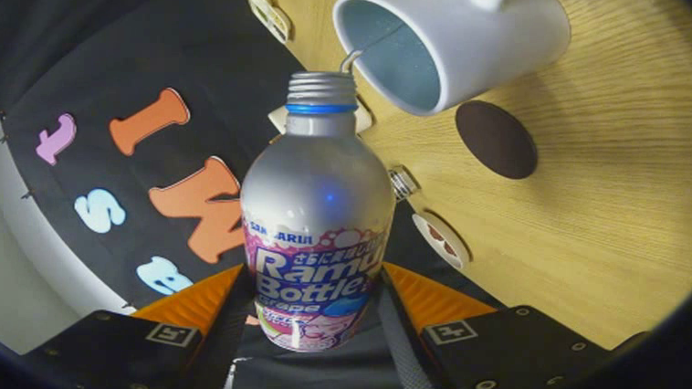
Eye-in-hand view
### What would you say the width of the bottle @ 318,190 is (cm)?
5.9 cm

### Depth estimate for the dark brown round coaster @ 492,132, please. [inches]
9.2 in

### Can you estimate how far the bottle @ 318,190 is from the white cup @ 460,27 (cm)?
8.3 cm

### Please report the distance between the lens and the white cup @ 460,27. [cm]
8.3 cm

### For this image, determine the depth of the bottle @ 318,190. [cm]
10.1 cm

